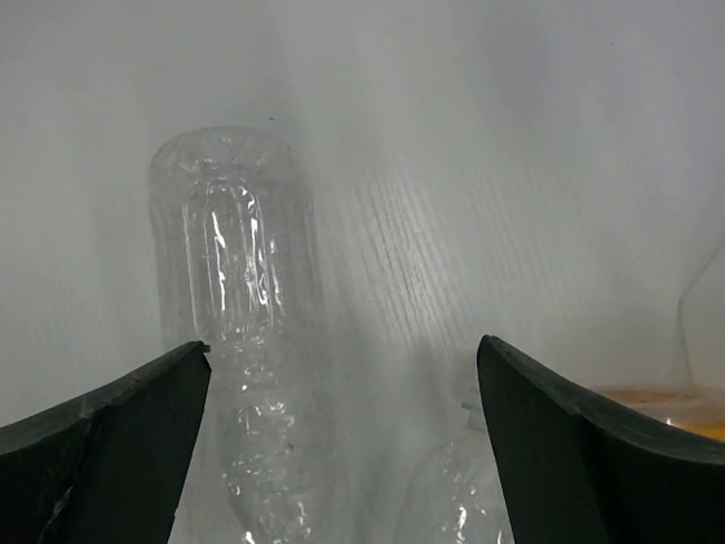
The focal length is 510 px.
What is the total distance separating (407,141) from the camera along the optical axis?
24.5 cm

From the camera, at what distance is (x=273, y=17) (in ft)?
0.841

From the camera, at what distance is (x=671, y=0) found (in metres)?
0.254

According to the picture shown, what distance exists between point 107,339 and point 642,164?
0.264 metres

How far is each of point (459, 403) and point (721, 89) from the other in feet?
0.648

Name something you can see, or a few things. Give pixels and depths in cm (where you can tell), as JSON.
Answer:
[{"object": "clear bottle", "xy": [222, 266]}, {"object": "orange bottle", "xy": [681, 411], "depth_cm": 17.3}]

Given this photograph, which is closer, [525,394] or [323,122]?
[525,394]

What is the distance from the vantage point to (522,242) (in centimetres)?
23.6

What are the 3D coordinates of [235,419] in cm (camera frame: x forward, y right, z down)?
(22.5, -5.6, 6.5)

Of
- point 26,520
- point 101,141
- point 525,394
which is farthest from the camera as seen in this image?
point 101,141

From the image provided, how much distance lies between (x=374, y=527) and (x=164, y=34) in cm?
25.6

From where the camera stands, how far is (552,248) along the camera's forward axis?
236 mm

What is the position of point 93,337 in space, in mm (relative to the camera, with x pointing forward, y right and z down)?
(234, -125, 31)

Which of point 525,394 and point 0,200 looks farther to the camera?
point 0,200

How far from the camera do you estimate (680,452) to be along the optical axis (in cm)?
6.5

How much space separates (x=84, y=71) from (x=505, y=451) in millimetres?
262

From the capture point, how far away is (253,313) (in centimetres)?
23.4

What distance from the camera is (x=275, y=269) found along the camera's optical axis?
237 millimetres
